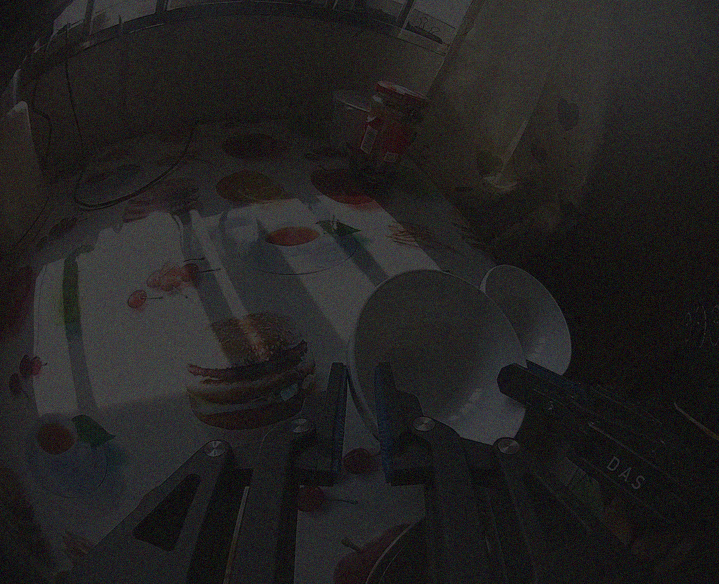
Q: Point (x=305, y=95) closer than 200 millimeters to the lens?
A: no
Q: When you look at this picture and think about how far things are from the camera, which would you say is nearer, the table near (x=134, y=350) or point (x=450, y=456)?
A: point (x=450, y=456)
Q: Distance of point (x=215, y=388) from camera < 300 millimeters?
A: yes
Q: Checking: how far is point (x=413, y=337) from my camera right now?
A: 161 millimeters
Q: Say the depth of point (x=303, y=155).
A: 345 millimeters
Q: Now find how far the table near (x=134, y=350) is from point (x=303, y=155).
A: 322 millimeters
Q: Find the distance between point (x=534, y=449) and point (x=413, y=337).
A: 187 millimeters
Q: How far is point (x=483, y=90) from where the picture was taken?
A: 330 millimeters
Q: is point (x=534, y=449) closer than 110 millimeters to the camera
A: no
